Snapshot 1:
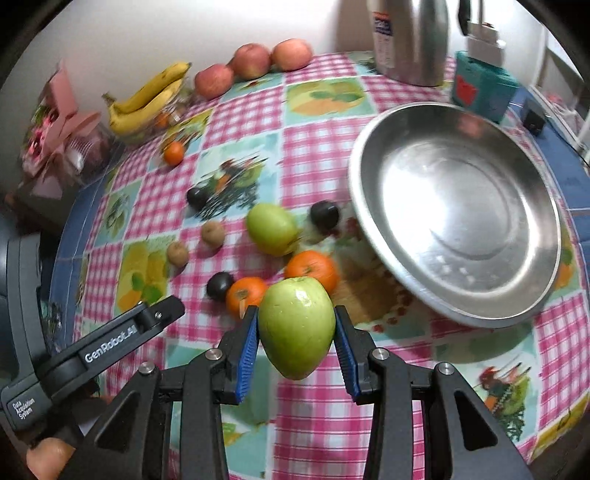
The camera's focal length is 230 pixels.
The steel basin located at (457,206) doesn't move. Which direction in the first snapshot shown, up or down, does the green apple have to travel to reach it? Up.
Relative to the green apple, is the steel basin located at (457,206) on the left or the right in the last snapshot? Right.
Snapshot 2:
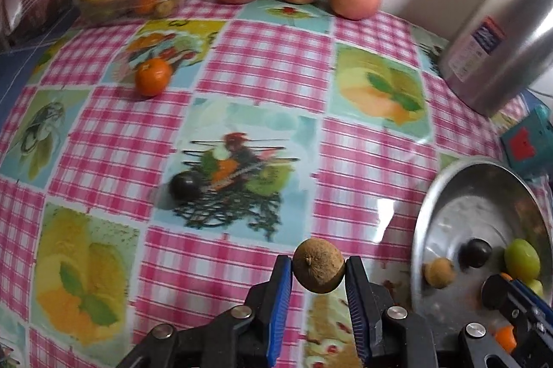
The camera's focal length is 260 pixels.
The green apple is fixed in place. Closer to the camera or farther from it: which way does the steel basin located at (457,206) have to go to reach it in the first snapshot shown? Closer.
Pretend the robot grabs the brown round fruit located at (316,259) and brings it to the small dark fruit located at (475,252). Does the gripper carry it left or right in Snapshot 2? Right.
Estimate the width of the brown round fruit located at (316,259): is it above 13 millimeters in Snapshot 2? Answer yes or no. Yes.
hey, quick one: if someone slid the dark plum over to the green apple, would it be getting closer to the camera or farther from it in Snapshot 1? Closer.
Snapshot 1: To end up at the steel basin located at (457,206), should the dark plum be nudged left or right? Right.
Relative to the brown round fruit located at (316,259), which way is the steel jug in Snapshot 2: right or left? Right.
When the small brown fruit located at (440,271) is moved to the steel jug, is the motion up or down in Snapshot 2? Up.
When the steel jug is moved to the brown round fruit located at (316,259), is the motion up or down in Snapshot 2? Down.
